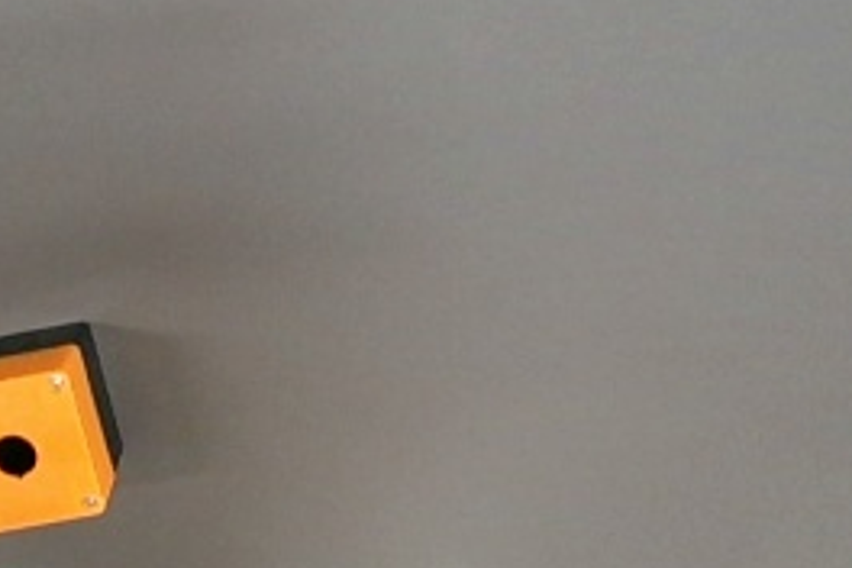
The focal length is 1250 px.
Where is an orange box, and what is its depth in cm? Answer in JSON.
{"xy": [20, 417], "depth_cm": 59.0}
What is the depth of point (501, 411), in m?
0.660
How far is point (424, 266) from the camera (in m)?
0.638
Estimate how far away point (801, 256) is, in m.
0.639
